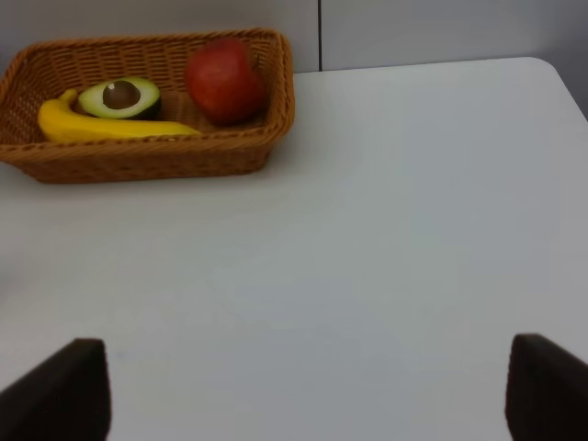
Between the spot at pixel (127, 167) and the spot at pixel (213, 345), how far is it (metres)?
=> 0.201 m
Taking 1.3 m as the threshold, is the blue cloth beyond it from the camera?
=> I don't see any blue cloth in this image.
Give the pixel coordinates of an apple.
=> (225, 82)
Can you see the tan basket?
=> yep
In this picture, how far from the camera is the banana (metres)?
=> 0.531 m
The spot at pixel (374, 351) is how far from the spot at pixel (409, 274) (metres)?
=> 0.078 m
